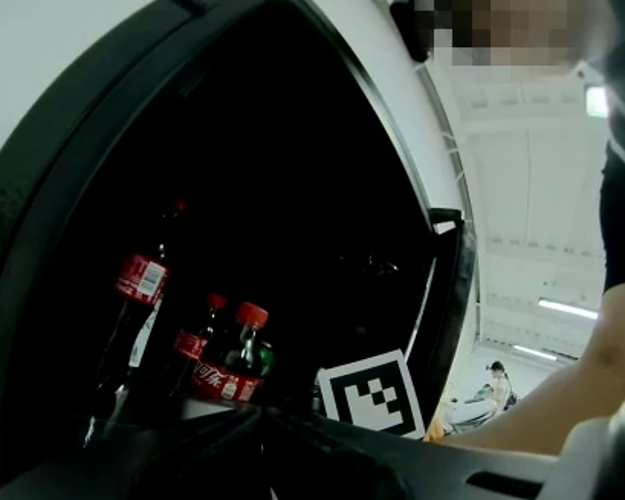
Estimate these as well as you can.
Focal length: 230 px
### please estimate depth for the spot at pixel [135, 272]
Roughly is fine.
18cm

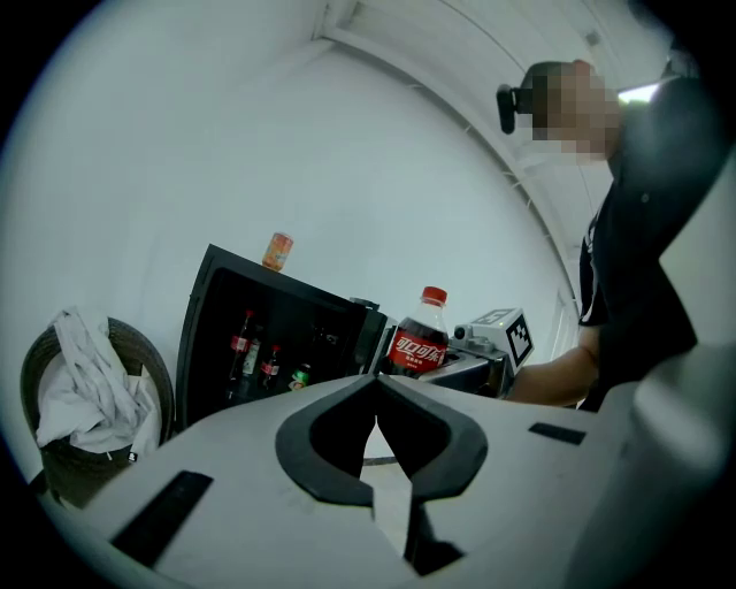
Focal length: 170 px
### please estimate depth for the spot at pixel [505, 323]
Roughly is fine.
18cm

